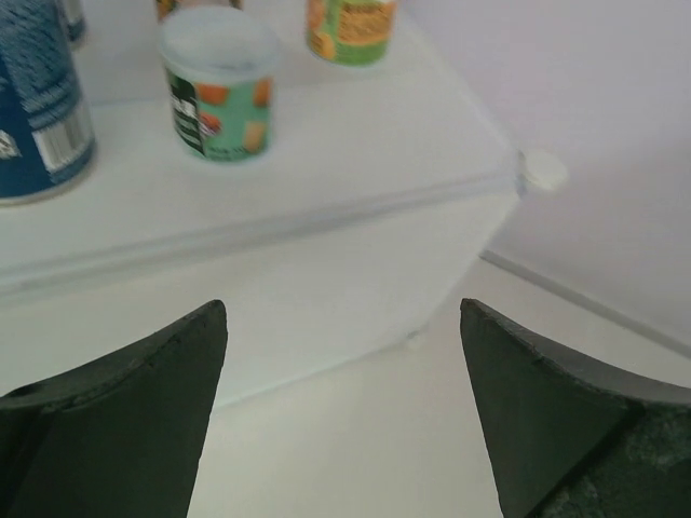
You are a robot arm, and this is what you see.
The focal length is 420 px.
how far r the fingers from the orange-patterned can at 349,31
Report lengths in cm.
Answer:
~27.1 centimeters
